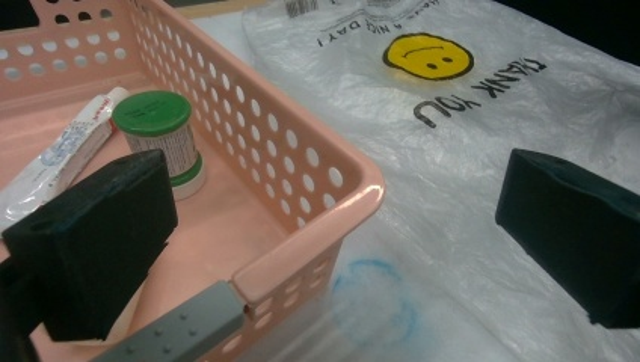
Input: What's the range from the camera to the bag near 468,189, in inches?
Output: 9.3
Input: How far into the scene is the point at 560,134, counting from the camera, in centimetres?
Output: 29.1
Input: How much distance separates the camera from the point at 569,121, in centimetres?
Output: 30.8
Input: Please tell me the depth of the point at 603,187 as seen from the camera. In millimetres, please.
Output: 61
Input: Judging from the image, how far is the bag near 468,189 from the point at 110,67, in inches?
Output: 12.2
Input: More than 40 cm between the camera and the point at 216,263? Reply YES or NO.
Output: NO.
